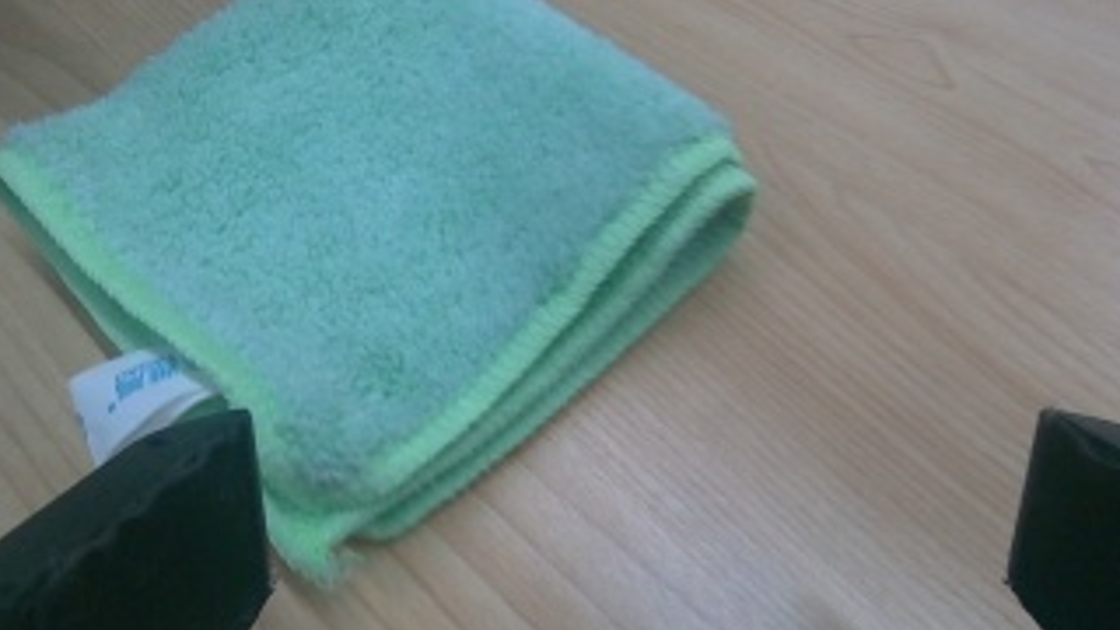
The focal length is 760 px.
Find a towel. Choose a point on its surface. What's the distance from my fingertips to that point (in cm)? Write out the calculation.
Where the fingertips would meet: at (629, 432), depth ≈ 11.2 cm
Towel: at (393, 197), depth ≈ 16.0 cm
Ahead = object depth − fingertip depth = 16.0 − 11.2 = 4.8 cm
Right of the fingertips ≈ -4.6 cm
Down from the fingertips ≈ -4.6 cm
Total distance = √(ahead² + right² + down²) = √(4.8² + (-4.6)² + (-4.6)²) = 8.1 cm
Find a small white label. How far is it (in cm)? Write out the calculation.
Position in the image: (141, 390)
Edges: (81, 424), (184, 364)
Apparent size = √((184 − 81)² + (424 − 364)²) = 119 px
Physical size ≈ 2.1 cm
Depth = focal length × physical size ÷ apparent size = 760 × 2.1 ÷ 119 = 13.4 cm
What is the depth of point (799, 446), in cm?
15.1
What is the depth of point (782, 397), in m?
0.157
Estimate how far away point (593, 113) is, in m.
0.157
